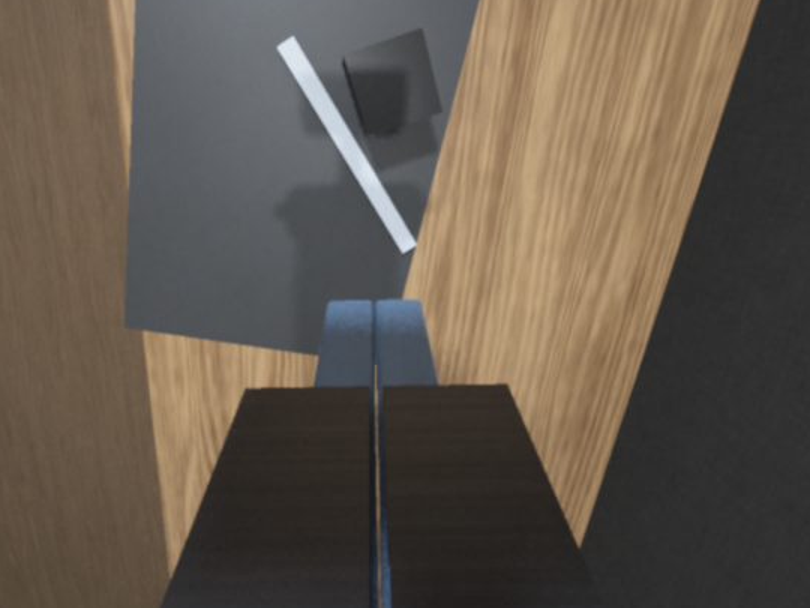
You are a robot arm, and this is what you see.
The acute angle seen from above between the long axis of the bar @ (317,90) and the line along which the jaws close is 60°.
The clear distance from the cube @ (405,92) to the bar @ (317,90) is 0.4 inches.
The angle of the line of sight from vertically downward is 26°.
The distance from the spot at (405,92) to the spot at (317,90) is 3.1 inches.
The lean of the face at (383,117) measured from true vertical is 90°.
